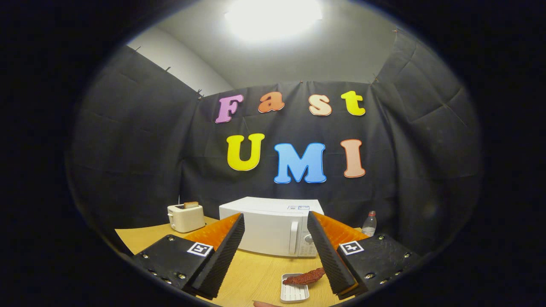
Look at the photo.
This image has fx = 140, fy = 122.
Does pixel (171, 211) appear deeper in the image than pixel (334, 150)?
no
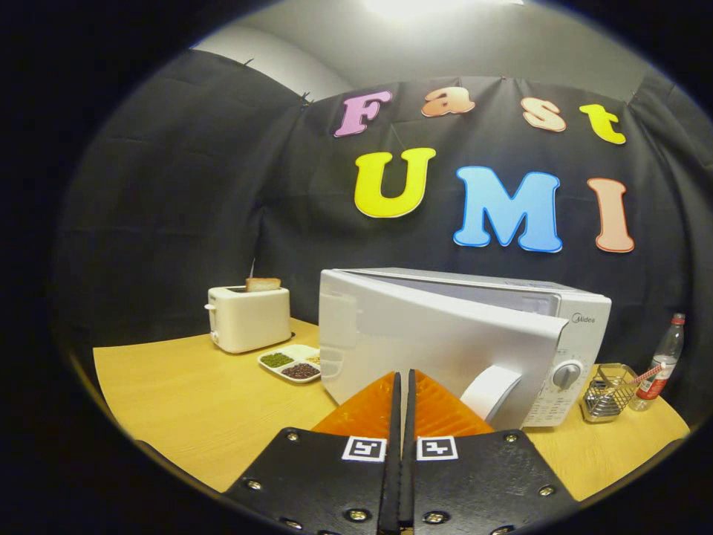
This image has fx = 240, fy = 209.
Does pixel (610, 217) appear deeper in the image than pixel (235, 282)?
no
